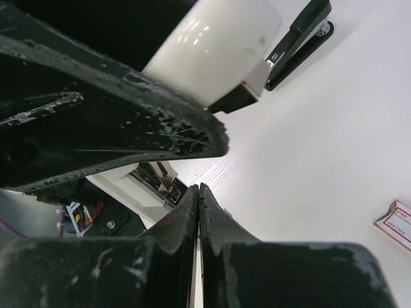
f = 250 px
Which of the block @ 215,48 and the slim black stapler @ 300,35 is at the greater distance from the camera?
the slim black stapler
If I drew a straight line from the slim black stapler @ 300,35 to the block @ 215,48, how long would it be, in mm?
about 393 mm
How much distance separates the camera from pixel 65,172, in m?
about 0.080 m
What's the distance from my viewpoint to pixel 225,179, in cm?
about 40.6 cm
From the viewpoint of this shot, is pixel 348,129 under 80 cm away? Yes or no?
yes
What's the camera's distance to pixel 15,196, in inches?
about 23.5 in
